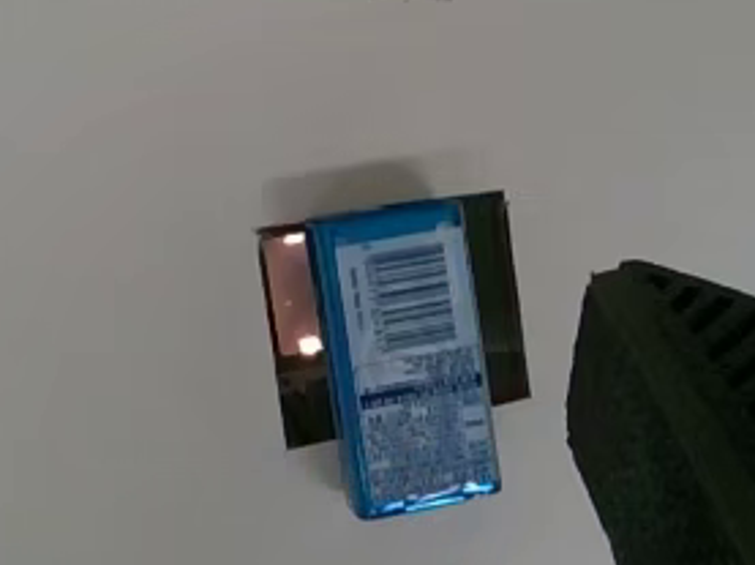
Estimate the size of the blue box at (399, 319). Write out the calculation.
Actual size ≈ 7.7 cm
Edges: (383, 207), (426, 507)
Size in the image = √((426 - 383)² + (507 - 207)²) = 303 px
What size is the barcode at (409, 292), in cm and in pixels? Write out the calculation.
Actual size ≈ 2.5 cm
Edges: (404, 249), (417, 347)
Size in the image = √((417 - 404)² + (347 - 249)²) = 99 px
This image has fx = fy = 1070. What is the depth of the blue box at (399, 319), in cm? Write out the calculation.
Distance from the camera = focal length × actual size / size in the image = 1070 × 7.7 / 303 = 27.2 cm
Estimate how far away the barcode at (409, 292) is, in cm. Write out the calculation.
Distance from the camera = focal length × actual size / size in the image = 1070 × 2.5 / 99 = 27.0 cm
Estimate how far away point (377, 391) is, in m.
0.27
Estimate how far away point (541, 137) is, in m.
0.30
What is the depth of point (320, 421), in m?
0.29
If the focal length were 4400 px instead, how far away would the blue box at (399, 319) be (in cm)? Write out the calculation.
Distance from the camera = focal length × actual size / size in the image = 4400 × 7.7 / 303 = 111.8 cm
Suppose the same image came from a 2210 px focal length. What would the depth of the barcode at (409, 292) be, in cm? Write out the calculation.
Distance from the camera = focal length × actual size / size in the image = 2210 × 2.5 / 99 = 55.8 cm
